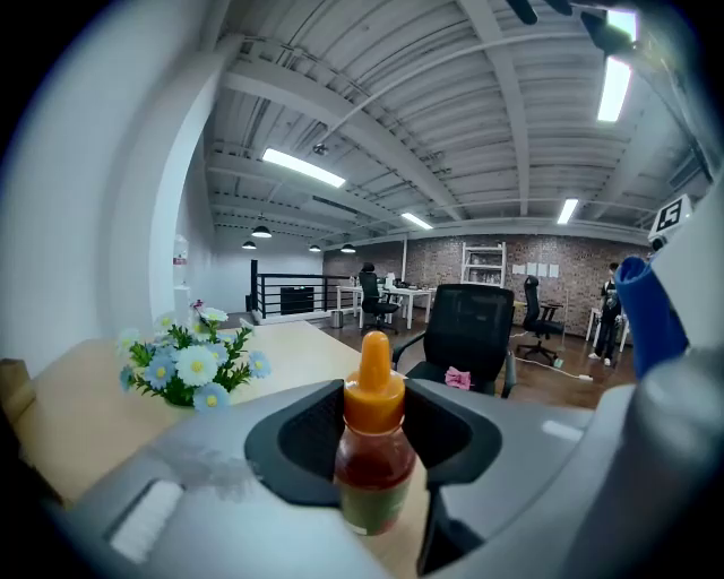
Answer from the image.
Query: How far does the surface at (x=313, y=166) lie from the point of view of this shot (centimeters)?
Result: around 187 cm
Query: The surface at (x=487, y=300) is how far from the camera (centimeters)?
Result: around 88 cm
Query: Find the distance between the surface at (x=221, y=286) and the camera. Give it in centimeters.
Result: around 452 cm
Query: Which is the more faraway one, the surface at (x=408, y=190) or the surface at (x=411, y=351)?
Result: the surface at (x=408, y=190)
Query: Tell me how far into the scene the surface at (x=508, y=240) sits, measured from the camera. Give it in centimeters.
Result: around 349 cm
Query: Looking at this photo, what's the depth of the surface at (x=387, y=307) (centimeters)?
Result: around 277 cm
